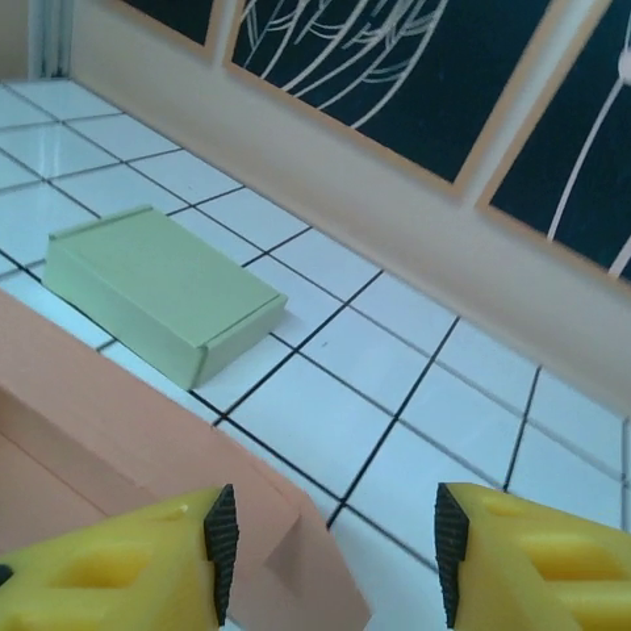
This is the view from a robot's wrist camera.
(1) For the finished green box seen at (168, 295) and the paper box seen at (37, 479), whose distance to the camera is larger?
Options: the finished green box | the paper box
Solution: the finished green box
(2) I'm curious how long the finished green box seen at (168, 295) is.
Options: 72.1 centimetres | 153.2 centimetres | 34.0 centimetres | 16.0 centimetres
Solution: 16.0 centimetres
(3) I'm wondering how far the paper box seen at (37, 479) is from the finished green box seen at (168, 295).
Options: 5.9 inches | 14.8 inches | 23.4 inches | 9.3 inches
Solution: 5.9 inches
